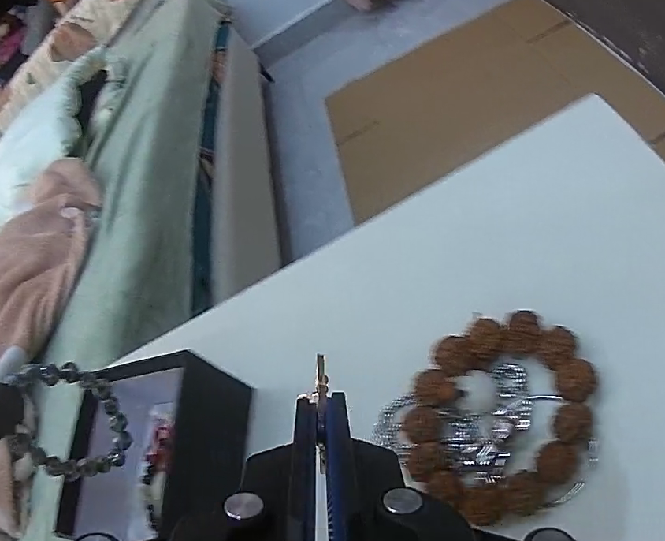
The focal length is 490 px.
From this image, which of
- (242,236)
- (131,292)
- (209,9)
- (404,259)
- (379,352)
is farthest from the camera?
(209,9)

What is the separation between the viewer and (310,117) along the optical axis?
52.27 inches

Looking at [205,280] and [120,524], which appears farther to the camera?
[205,280]

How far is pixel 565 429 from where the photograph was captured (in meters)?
0.17

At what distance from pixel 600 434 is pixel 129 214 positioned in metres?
0.57

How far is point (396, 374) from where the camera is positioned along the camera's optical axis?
245 millimetres

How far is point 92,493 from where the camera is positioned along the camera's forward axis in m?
0.26

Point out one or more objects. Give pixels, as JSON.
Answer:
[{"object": "grey bead bracelet", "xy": [79, 423]}, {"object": "brown seed bracelet", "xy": [513, 415]}]

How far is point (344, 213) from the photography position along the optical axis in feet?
3.38

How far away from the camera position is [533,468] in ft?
0.59

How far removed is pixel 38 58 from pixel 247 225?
136.7 cm

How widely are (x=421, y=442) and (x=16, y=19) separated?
9.248ft

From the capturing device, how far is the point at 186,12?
1107 millimetres

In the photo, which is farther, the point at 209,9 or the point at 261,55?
the point at 261,55

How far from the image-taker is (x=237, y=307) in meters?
0.34

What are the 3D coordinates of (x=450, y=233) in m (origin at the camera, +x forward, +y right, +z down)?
(0.272, 0.068, -0.022)

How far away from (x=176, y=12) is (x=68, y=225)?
33.57 inches

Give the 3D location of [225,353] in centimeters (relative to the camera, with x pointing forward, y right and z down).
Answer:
(32.3, -7.3, 5.7)
